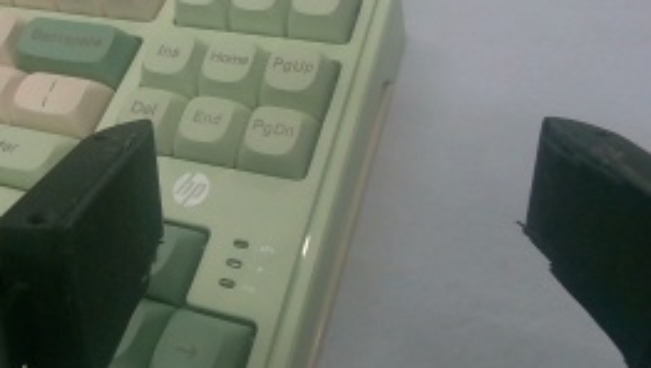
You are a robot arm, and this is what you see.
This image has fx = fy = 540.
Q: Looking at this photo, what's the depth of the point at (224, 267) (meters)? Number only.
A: 0.129
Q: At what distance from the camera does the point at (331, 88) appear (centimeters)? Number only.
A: 14.9
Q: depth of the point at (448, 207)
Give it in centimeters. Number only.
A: 16.1
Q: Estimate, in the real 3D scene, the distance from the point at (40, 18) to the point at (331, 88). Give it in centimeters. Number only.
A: 9.8
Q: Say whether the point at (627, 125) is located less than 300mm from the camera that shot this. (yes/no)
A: Yes.
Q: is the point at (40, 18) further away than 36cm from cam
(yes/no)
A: No.
